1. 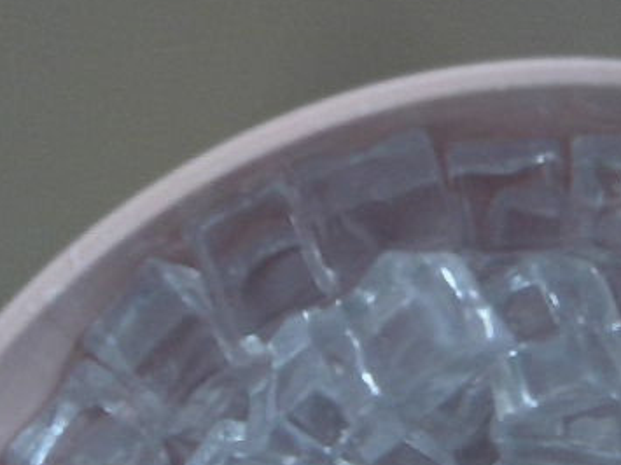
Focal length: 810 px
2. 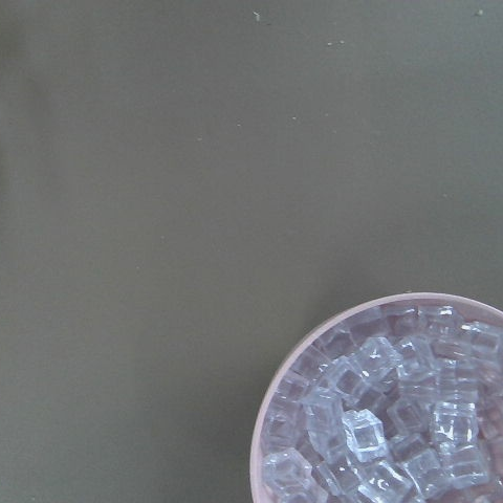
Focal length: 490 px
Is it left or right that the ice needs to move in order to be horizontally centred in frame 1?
left
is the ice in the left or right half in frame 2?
right
